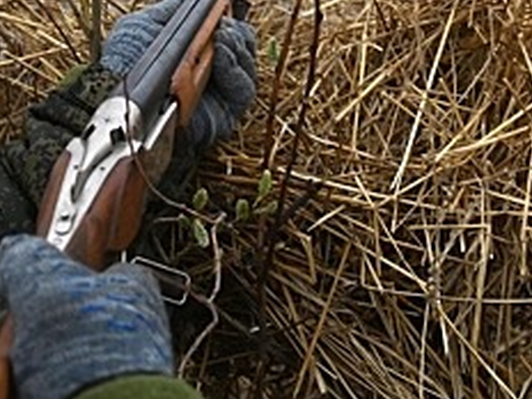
Find the depth of the gun barrel at pixel x=202, y=5. [metres] Number only.
Answer: 2.11
Taking depth into account, what's the distance between the gun barrel at pixel x=202, y=5 and the gray glove at pixel x=214, y=99 in metres? Number only.
Answer: 0.10
